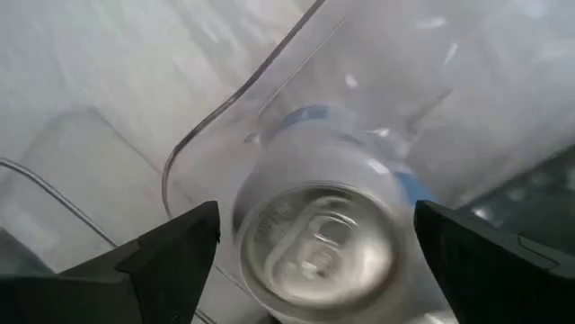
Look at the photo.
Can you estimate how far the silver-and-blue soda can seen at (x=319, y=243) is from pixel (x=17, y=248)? 0.31 m
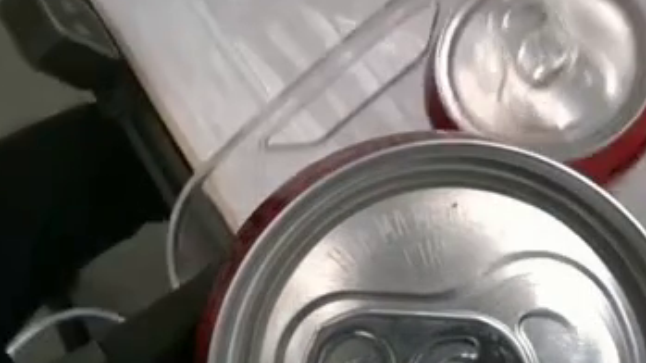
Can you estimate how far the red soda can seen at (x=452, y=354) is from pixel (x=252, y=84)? 0.27 m
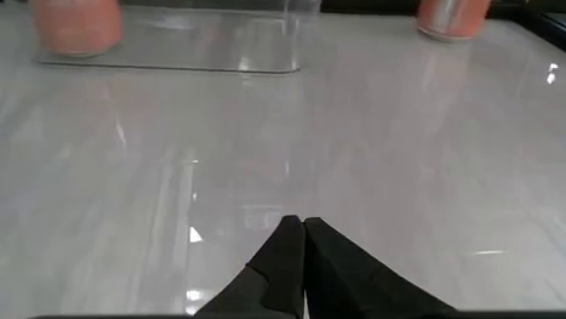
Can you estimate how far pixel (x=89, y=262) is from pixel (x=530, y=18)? 0.53 m
